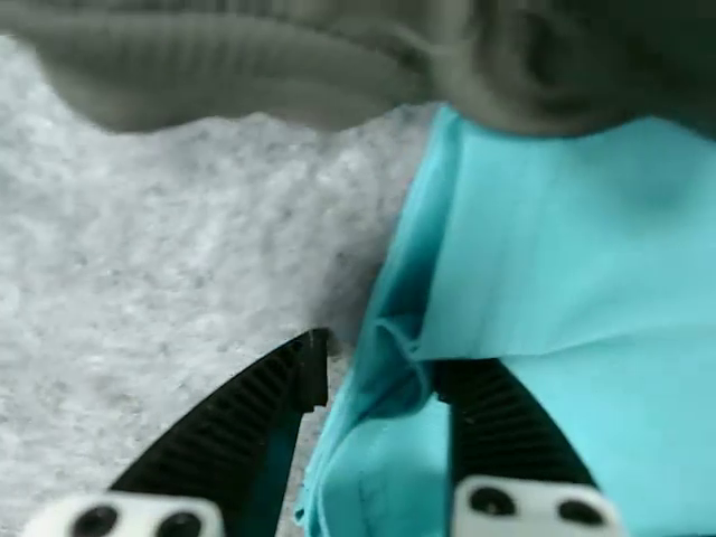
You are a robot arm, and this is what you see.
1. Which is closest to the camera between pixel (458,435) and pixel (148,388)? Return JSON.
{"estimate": "pixel (458,435)"}
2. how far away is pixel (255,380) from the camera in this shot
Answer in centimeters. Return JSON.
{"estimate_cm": 10.5}
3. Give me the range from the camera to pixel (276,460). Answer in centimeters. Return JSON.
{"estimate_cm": 9.6}
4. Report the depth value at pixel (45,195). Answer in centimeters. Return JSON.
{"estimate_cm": 9.0}
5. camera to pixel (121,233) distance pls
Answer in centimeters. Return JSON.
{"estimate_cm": 9.4}
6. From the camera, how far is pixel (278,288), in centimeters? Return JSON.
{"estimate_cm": 10.2}
